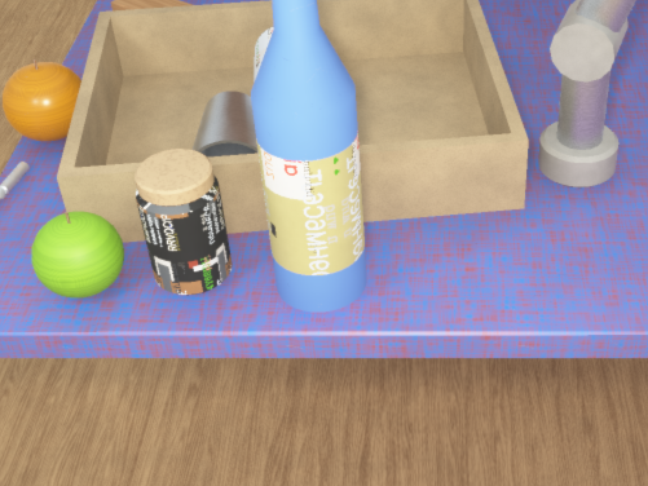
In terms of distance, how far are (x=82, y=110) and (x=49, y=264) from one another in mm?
187

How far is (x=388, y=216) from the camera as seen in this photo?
0.932 metres

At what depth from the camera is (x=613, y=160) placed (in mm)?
944

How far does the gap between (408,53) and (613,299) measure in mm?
434

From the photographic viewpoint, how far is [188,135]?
1058 mm

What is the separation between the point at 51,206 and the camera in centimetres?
98.5

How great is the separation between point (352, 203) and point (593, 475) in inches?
44.02

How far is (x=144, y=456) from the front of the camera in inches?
72.77

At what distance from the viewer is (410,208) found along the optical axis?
0.927m

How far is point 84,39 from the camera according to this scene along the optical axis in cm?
123.4

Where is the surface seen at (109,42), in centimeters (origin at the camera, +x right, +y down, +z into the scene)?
(-22.1, -20.8, 109.4)

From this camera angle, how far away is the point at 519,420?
1.839 metres

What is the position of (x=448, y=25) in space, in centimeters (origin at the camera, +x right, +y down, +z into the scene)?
(13.6, -24.0, 113.2)

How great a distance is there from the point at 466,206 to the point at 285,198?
21.5 cm

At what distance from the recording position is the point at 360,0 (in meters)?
1.109

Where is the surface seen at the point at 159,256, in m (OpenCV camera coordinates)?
(-0.131, 0.011, 0.849)
